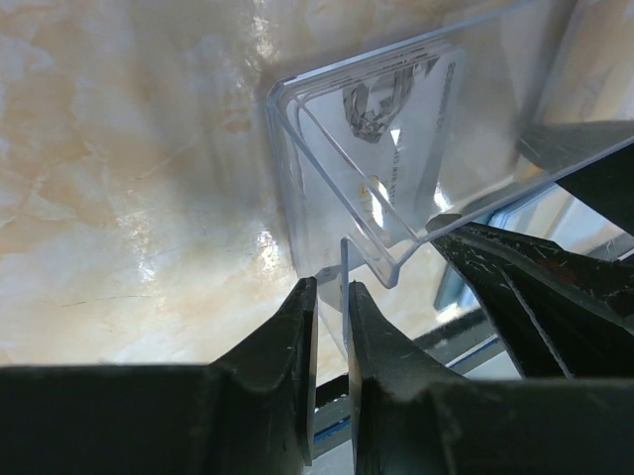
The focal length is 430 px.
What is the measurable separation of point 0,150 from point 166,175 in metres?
0.036

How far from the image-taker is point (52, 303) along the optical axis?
129 mm

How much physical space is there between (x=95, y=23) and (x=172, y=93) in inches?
0.83

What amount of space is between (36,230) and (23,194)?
0.012 m

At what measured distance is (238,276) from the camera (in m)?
0.163

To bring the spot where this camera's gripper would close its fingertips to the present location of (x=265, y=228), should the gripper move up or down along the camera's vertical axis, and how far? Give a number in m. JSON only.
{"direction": "up", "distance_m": 0.023}

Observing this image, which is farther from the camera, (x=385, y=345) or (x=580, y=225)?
(x=580, y=225)

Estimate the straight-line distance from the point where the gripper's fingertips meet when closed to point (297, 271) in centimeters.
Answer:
3.4

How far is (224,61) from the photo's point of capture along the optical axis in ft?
0.335

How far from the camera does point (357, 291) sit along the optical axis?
13.2 centimetres

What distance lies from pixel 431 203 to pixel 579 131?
2.78 inches

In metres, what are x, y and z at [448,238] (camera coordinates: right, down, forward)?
(0.048, 0.001, 0.154)

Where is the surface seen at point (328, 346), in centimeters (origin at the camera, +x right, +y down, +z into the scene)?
(0.7, 6.4, 25.0)

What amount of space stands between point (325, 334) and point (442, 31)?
164 millimetres

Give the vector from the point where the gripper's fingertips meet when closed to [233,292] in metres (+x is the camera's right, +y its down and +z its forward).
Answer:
(-0.038, 0.002, 0.019)

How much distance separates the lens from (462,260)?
0.155 m

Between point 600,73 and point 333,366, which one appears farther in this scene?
point 333,366

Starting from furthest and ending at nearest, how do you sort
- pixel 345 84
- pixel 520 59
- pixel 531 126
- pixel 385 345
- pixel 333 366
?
1. pixel 333 366
2. pixel 531 126
3. pixel 520 59
4. pixel 345 84
5. pixel 385 345

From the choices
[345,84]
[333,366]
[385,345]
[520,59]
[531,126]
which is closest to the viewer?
[385,345]

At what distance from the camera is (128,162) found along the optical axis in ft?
0.356

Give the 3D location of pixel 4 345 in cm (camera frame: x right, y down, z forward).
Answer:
(-9.4, 3.3, 13.1)

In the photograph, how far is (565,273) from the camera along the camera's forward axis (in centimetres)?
11.3

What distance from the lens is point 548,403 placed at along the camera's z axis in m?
0.032

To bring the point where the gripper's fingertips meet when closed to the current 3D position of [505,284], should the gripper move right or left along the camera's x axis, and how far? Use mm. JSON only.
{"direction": "right", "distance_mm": 59}

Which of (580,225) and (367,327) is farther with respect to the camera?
(580,225)

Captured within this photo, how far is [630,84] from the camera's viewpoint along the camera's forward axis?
0.653ft

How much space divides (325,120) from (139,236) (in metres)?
0.065
